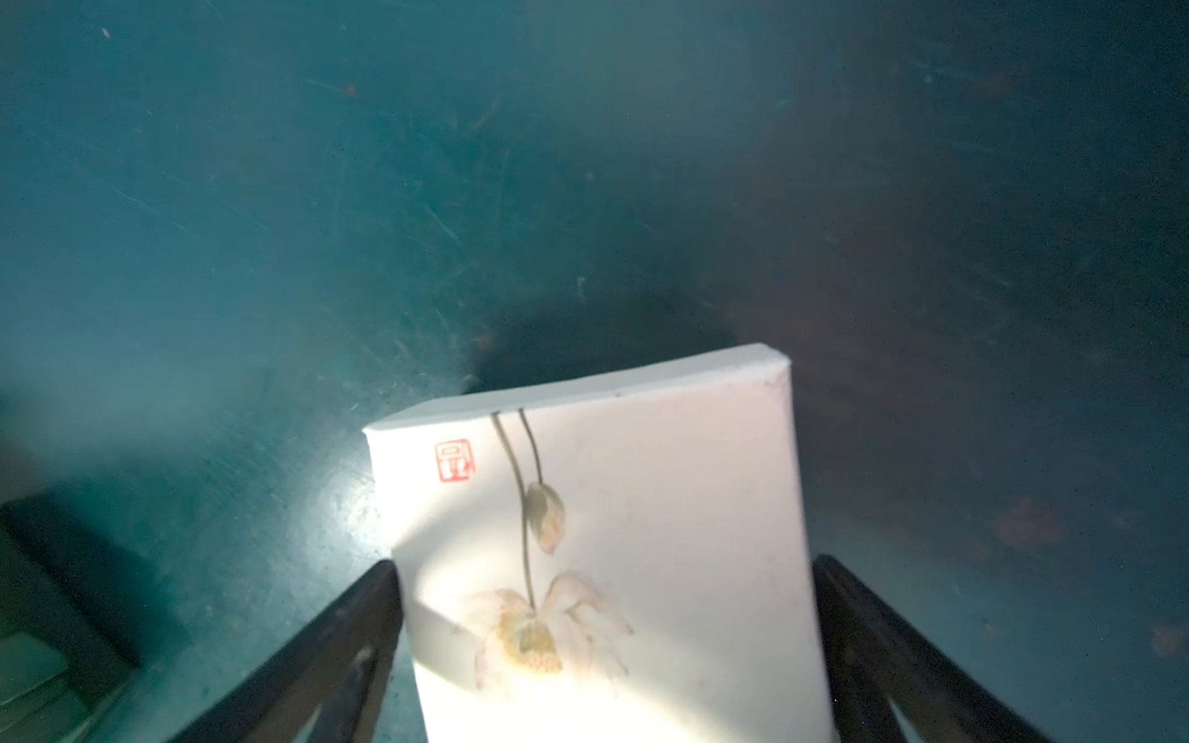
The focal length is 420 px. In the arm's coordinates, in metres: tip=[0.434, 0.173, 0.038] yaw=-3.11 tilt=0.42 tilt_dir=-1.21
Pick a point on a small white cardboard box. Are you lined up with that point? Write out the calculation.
Small white cardboard box: pixel (646, 530)
Going straight down, the gripper lands at: (614, 601)
Error right in the image ≈ 0.008 m
Error up in the image ≈ 0.025 m
Image right, in the arm's axes = (cos(yaw), sin(yaw)) = (cos(-3.11), sin(-3.11)) = (-1.000, -0.032)
Image up, in the arm's axes = (-sin(yaw), cos(yaw)) = (0.032, -1.000)
Move = error right × image right + error up × image up = 0.008 × (-1.000, -0.032) + 0.025 × (0.032, -1.000) = (-0.007, -0.025) m
Goal = tip + move = (0.434, 0.173) + (-0.007, -0.025) = (0.427, 0.148) m
Distance to move = √((-0.007)² + (-0.025)²) = 0.026 m
Lined up (within 0.02 m)? 0.026 ≥ 0.02, so no
